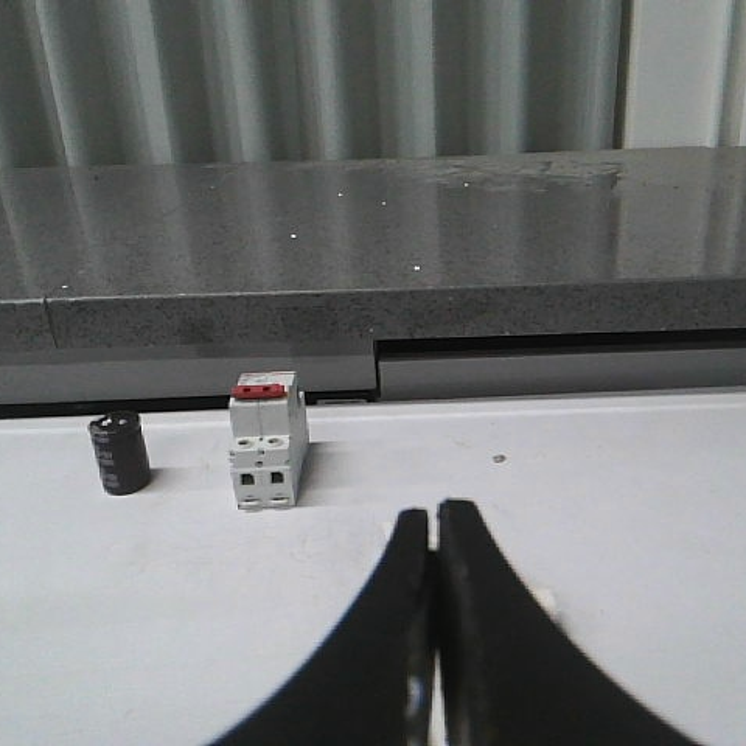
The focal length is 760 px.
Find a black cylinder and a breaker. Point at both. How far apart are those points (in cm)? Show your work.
Black cylinder: pixel (117, 435), depth ~ 46.8 cm
Breaker: pixel (269, 423), depth ~ 46.1 cm
Difference in the image plane ~ 9.4 cm
Depth difference = 46.8 - 46.1 = 0.7 cm
Straight-line distance = sqrt(difference in the image plane**2 + depth difference**2) = sqrt(9.4**2 + 0.7**2) = 9.4 cm
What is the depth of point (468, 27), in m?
1.071
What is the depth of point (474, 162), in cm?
103.5
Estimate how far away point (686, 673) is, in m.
0.343
